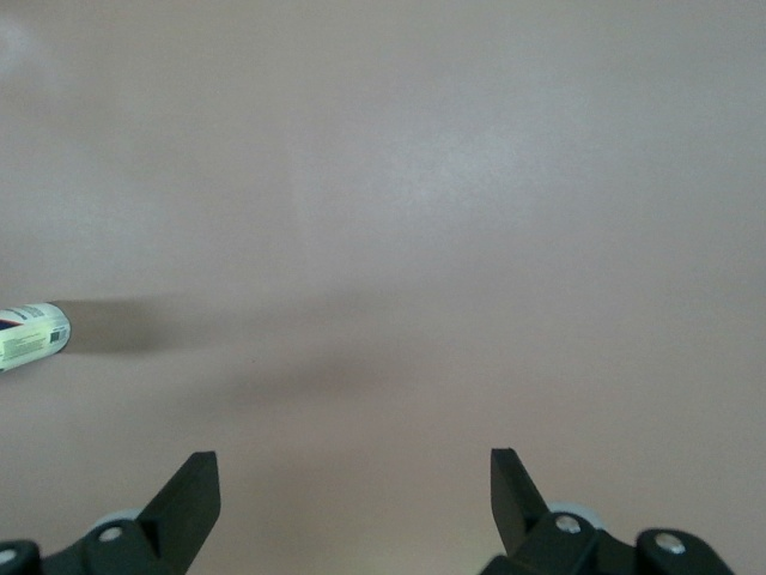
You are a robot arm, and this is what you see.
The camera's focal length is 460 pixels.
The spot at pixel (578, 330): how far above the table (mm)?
It's 0 millimeters up.

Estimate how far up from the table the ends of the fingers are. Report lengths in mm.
The drop is 466 millimeters.

